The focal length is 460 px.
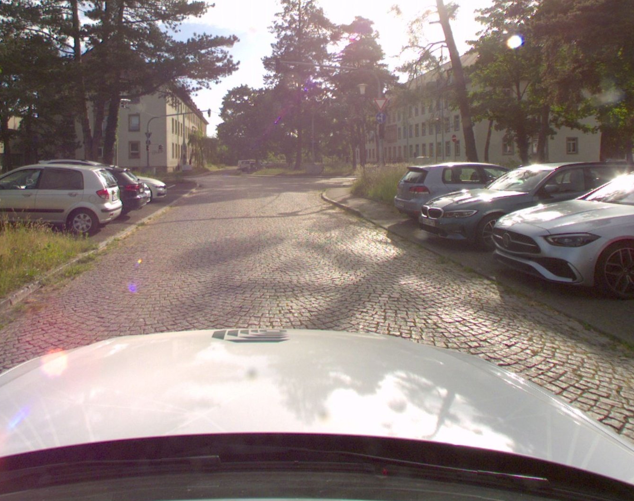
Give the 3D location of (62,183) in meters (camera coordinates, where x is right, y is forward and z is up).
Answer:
(-5.48, 9.04, 1.33)

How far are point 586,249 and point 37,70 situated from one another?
2891 centimetres

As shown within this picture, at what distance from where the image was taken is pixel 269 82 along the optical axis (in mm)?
52575

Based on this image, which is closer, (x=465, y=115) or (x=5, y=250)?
(x=5, y=250)

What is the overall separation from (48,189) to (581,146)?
2695 inches

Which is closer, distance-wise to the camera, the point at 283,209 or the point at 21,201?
the point at 21,201

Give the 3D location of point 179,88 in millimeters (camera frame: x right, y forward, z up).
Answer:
(-8163, 25075, 9328)

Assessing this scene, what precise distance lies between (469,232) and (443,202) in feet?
2.44

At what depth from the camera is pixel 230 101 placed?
65.6m

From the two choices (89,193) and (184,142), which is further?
(184,142)

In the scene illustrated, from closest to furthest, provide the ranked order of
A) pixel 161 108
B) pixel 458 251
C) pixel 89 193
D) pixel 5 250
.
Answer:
pixel 5 250 < pixel 458 251 < pixel 89 193 < pixel 161 108

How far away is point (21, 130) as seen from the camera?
45.3 meters

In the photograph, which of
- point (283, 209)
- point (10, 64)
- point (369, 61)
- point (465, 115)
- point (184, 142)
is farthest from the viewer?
point (184, 142)

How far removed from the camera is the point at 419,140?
79.9 metres

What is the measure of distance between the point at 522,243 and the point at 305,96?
47.0m

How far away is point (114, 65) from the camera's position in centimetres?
2418

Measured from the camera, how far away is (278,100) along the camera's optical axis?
49.5 metres

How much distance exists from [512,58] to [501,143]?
29321 millimetres

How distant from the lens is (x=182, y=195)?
21.6m

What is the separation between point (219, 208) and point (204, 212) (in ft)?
5.08

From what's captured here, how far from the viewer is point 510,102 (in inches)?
1359

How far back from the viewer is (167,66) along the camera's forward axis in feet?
79.7

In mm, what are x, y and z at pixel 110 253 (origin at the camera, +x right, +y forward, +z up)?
(-3748, 7936, -99)
